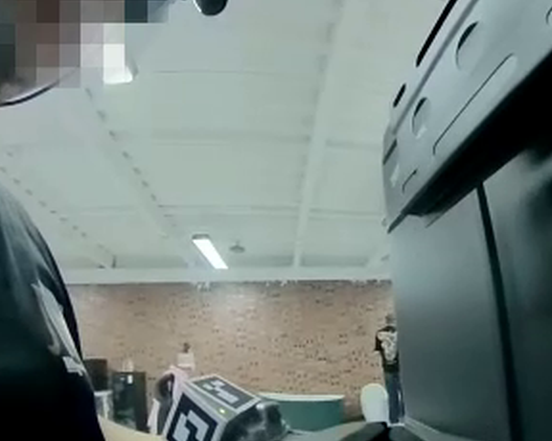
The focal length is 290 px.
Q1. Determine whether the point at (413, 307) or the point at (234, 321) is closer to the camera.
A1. point at (413, 307)

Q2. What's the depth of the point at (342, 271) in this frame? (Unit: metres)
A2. 4.76

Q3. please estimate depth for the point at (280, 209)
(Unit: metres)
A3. 3.39

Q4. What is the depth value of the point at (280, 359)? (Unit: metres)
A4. 4.08

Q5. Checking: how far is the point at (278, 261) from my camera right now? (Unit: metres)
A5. 4.61

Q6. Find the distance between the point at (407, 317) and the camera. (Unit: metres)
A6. 0.39

